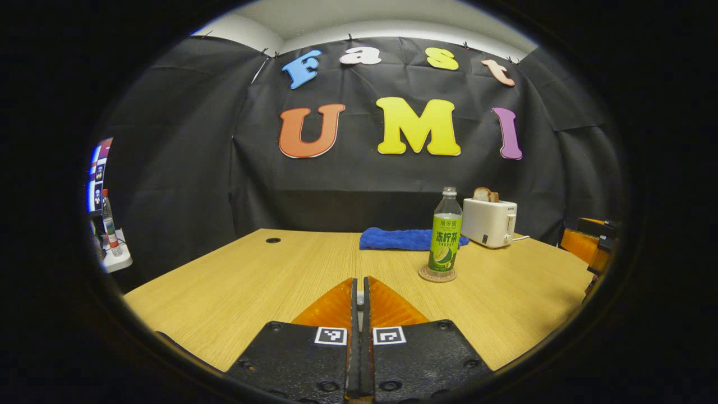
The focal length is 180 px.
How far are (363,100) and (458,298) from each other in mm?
859

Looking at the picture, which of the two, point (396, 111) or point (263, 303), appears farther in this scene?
point (396, 111)

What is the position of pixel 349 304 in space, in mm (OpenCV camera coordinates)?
(-6, 75, 105)

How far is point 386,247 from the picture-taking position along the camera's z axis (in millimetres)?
517

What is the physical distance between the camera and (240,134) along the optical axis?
70.7cm

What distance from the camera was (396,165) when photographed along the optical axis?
66.3 cm

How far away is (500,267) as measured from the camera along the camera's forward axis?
1.007 ft

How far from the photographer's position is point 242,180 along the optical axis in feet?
2.461

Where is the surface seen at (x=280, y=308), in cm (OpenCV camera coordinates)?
(-12.3, 18.1, 22.0)

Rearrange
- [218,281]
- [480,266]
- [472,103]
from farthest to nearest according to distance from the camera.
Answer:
[472,103] > [480,266] > [218,281]

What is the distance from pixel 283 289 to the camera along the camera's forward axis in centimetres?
28.2

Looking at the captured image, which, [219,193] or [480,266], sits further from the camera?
[219,193]

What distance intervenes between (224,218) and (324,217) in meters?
0.519

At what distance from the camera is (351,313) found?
0.307ft

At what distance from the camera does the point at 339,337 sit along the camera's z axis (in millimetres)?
63

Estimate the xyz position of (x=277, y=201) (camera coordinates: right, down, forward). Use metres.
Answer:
(-0.362, -0.031, 0.735)

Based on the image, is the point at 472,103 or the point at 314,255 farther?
the point at 472,103

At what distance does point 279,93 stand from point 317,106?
0.292 m

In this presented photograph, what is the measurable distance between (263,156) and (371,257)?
69.9 cm

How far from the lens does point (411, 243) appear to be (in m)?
0.515

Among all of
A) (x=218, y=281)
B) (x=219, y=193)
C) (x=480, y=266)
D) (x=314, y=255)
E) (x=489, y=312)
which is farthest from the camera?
(x=219, y=193)

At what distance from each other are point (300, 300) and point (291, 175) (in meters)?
0.605

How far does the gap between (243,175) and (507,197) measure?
1.247 m
